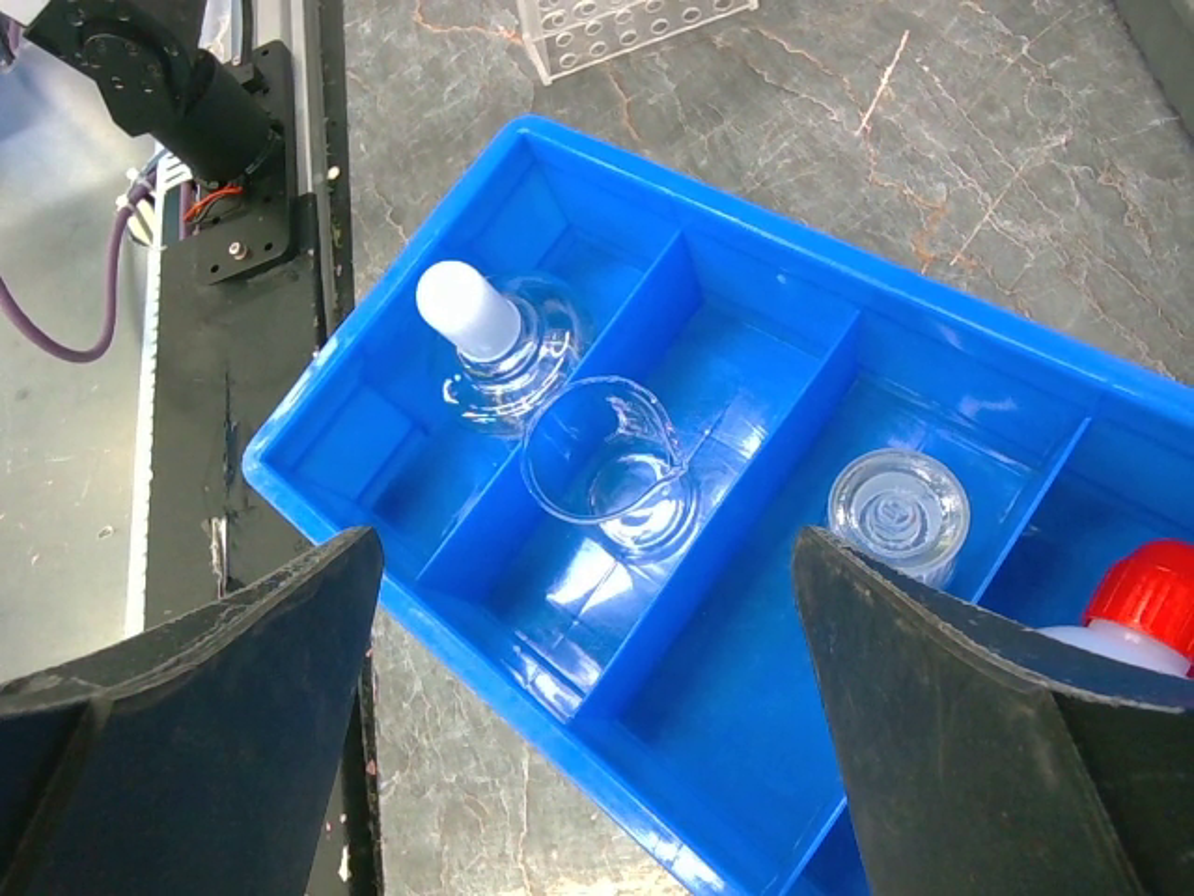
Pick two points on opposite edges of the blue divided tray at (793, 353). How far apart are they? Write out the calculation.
Real span ≈ 19.6 cm
Edge pixels: (501, 712), (906, 271)
Apparent span = √((906 - 501)² + (712 - 271)²) = 599 px
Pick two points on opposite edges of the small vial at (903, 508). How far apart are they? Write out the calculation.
Real span ≈ 3.8 cm
Edge pixels: (838, 476), (963, 538)
Apparent span = √((963 - 838)² + (538 - 476)²) = 140 px
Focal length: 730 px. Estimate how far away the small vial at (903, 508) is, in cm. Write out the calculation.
Distance = focal length · real span / apparent span = 730 · 3.8 / 140 = 19.8 cm
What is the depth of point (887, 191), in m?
0.35
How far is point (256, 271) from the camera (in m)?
0.45
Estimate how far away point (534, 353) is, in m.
0.30
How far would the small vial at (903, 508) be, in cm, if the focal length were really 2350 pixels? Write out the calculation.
Distance = focal length · real span / apparent span = 2350 · 3.8 / 140 = 63.8 cm
